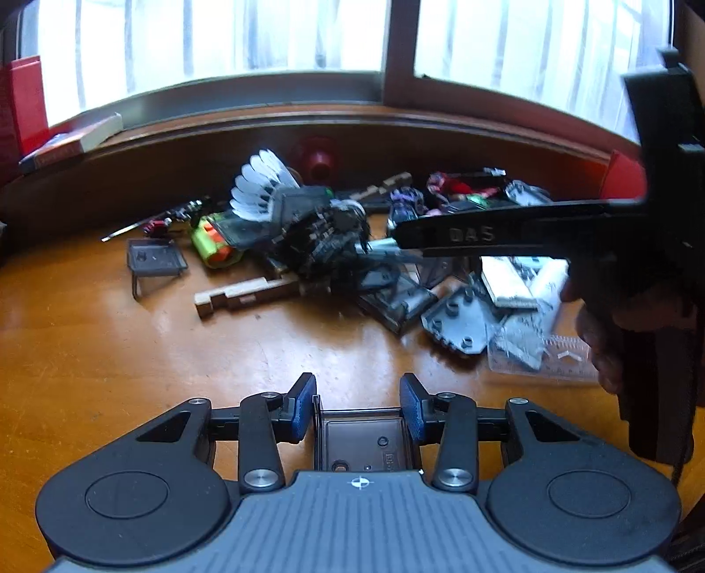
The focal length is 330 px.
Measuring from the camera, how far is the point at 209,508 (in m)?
0.05

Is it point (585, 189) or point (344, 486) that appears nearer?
point (344, 486)

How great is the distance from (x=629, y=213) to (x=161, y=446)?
16.5cm

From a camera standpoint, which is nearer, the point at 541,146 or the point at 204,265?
the point at 204,265

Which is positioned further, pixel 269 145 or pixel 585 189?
pixel 585 189

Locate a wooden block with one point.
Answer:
(247, 295)

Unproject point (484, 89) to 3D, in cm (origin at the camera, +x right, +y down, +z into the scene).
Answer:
(19.1, -32.7, 40.8)

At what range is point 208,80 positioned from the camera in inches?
14.30

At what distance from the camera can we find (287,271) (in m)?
0.24

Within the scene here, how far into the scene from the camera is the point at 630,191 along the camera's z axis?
344 millimetres

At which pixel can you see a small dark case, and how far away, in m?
(154, 260), 0.245 m

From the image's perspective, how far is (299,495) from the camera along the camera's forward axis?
0.06 m

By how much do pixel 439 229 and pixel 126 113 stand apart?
51.7cm

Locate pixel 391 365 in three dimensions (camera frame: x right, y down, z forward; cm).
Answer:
(1.9, 3.9, 19.7)

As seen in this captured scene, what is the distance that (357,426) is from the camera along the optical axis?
5.59 inches

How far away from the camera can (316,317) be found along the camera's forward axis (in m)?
0.22

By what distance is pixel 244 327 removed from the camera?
0.695 feet

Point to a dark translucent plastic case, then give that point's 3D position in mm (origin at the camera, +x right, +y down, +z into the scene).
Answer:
[361,441], at (1, 61, 135)

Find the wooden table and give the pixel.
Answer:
(110, 353)

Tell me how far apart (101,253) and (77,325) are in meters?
0.11

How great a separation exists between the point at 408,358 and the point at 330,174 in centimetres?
23.1
